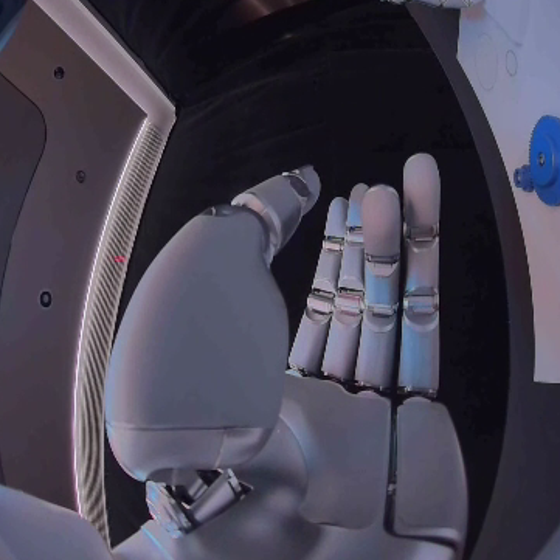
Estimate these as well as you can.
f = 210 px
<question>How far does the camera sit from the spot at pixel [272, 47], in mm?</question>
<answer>1019</answer>
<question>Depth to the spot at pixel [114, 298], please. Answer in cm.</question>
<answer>120.8</answer>
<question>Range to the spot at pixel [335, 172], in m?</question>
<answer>0.743</answer>
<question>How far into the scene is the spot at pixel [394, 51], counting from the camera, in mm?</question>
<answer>691</answer>
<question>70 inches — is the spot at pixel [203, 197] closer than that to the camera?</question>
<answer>yes</answer>
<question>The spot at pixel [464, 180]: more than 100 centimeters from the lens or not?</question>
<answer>no</answer>
